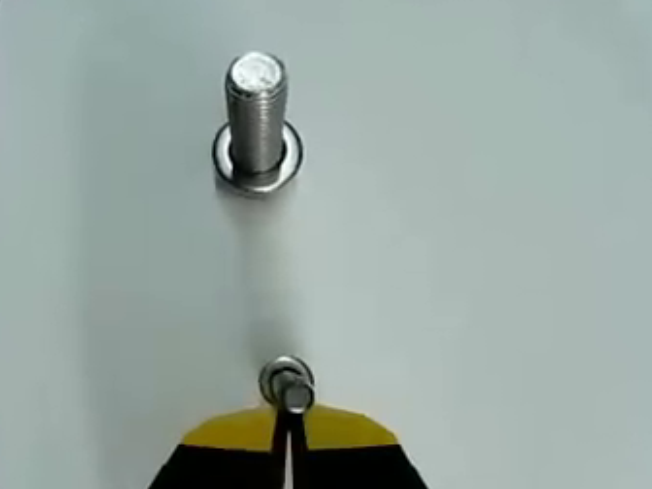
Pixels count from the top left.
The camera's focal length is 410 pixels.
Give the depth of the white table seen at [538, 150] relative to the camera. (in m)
Roughly 0.207 m.
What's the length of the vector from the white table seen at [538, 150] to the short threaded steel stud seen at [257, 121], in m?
Estimated: 0.165 m.
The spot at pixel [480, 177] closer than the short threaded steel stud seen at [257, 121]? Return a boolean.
False
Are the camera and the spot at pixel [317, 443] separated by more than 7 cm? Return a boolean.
True
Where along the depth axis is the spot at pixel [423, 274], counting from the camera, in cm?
Estimated at 17.6 cm.
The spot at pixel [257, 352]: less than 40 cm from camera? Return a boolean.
True
